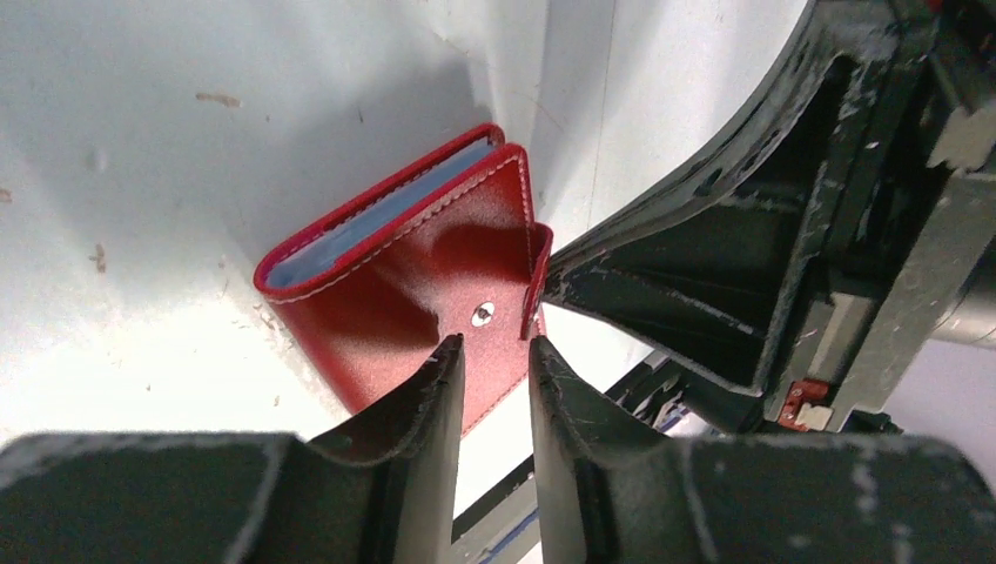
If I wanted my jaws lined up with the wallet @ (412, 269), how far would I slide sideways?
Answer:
2.2 centimeters left.
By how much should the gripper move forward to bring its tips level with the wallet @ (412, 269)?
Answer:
About 0.8 centimeters.
